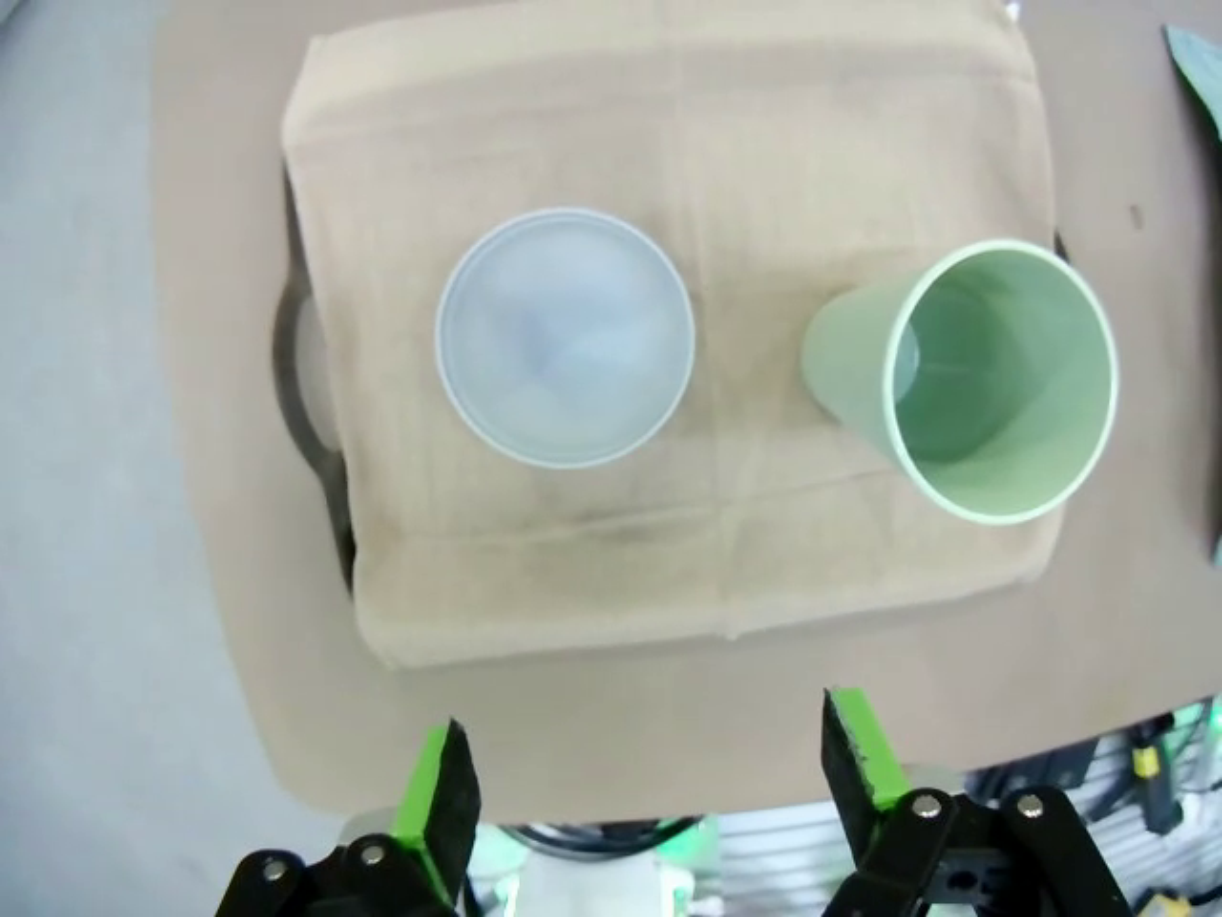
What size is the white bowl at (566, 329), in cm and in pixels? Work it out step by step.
Actual span ≈ 12.8 cm
Edges: (565, 209), (565, 467)
Span in the image = 467 − 209 = 258 px
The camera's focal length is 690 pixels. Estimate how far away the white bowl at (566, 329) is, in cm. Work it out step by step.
Depth = focal length × actual span / span in the image = 690 × 12.8 / 258 = 34.2 cm
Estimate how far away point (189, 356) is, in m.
0.342
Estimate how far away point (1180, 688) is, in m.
0.453
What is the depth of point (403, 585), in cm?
37.1
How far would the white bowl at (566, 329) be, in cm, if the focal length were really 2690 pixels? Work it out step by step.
Depth = focal length × actual span / span in the image = 2690 × 12.8 / 258 = 133.5 cm
